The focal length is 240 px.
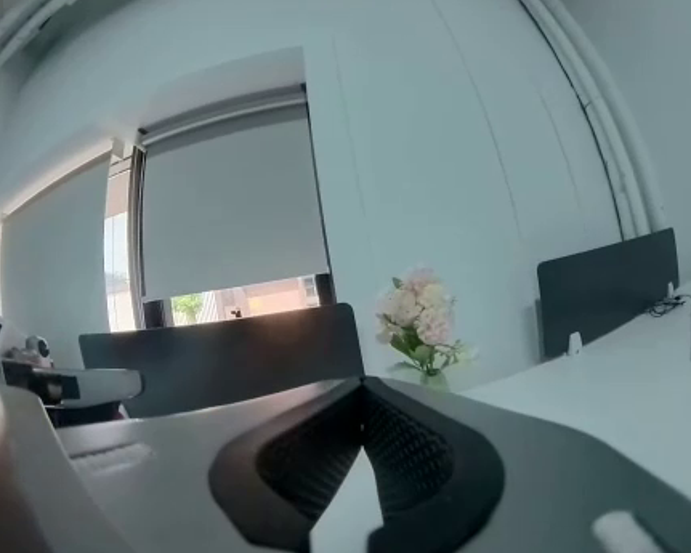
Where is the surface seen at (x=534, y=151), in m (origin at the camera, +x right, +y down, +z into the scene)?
(0.586, -0.390, 0.568)

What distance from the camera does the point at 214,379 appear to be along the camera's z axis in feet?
1.559

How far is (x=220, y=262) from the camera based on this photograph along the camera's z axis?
2.486ft

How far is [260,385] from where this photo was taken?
472 mm

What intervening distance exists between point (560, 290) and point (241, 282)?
2.925ft

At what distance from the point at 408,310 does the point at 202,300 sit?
812mm

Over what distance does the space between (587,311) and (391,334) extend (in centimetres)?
56.1

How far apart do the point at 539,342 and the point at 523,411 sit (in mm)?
326

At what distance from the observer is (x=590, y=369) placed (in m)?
0.357

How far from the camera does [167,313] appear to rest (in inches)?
33.57

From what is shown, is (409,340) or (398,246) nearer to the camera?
(409,340)

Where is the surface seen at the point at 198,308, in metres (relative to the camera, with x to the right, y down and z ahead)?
(-0.544, 0.122, 0.838)

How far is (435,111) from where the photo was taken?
56.7 cm

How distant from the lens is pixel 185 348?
0.477 metres

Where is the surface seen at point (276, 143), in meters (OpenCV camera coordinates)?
(-0.246, -0.453, 0.761)

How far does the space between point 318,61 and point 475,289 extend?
0.787 m

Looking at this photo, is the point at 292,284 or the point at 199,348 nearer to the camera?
the point at 199,348

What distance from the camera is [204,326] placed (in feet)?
1.564

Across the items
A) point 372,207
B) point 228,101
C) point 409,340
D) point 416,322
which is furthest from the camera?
point 228,101

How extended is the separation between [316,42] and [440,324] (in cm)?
86.3

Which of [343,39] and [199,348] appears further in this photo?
[343,39]

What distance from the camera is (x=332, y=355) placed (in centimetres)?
47.0

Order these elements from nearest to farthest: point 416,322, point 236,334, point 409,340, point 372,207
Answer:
point 416,322 → point 409,340 → point 236,334 → point 372,207
